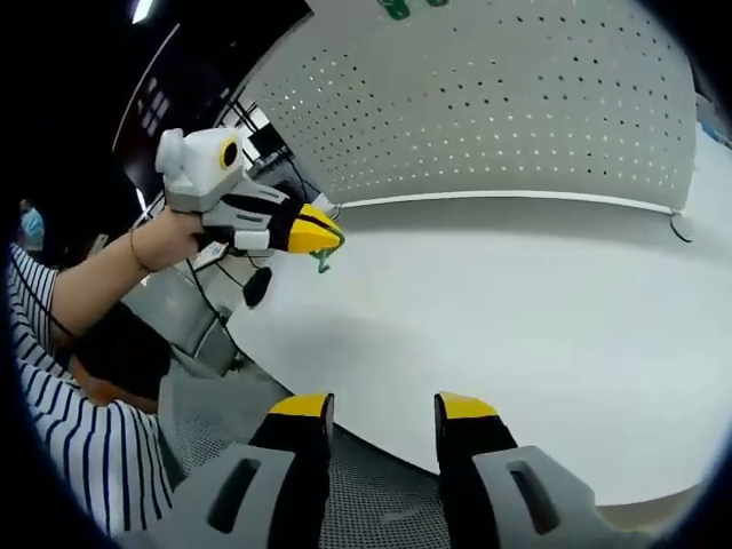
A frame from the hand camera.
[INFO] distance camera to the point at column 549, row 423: 13.9 centimeters.
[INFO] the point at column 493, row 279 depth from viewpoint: 25.4 centimeters.
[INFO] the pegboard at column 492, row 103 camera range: 21.5 centimeters.
